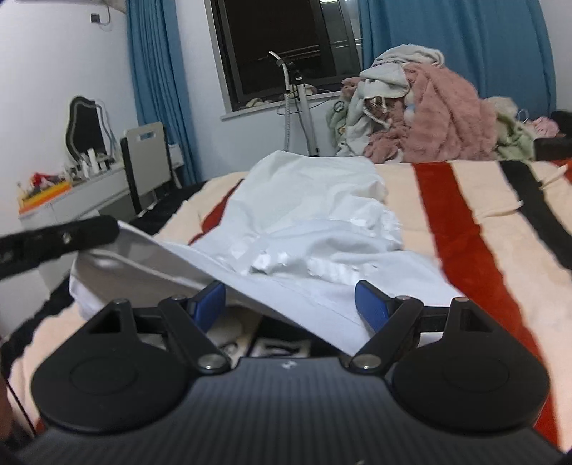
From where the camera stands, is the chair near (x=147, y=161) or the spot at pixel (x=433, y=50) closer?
The nearer one is the spot at pixel (x=433, y=50).

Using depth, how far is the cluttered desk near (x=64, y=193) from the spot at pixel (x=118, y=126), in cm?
Approximately 89.5 cm.

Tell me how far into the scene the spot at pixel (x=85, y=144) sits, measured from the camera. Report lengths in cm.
About 121.9 cm.

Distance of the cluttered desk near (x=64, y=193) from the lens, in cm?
I'd estimate 86.7 cm.

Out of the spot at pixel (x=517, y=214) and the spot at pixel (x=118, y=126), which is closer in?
The nearer one is the spot at pixel (x=517, y=214).

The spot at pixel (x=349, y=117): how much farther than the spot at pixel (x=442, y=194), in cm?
Something like 74.0 cm.

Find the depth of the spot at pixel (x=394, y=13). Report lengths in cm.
109.5 cm, roughly.

